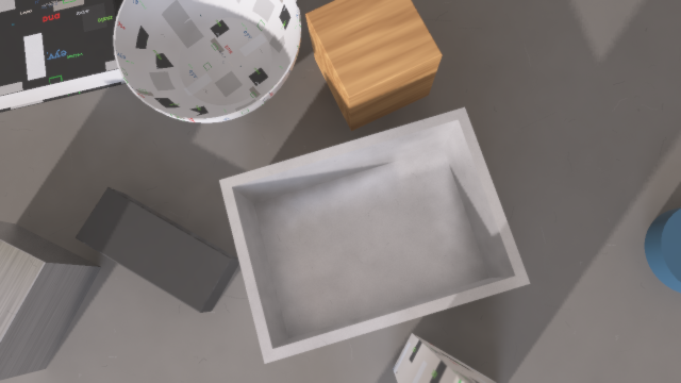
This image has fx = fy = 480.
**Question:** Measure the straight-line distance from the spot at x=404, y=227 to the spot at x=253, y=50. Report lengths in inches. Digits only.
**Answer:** 7

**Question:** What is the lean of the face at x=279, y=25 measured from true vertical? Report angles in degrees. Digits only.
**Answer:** 40

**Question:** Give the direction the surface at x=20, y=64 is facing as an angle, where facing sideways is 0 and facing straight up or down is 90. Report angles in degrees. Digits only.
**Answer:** 90

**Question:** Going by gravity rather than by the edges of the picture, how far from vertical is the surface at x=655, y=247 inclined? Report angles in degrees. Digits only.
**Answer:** 1

